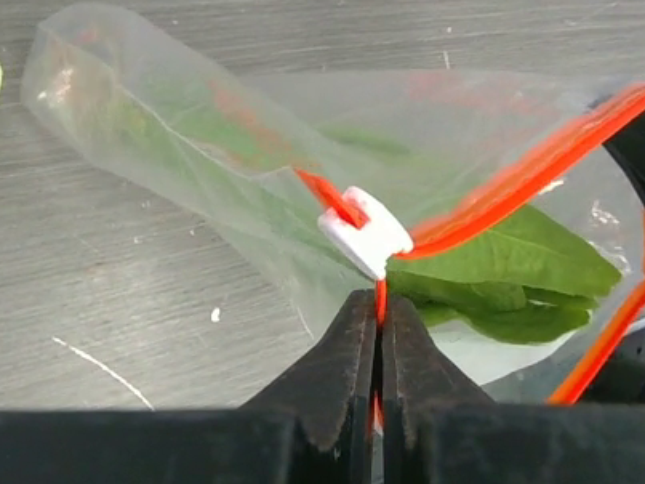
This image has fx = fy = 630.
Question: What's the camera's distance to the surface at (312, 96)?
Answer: 434 millimetres.

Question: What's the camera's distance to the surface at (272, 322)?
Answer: 445 millimetres.

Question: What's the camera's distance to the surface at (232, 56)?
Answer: 414 millimetres.

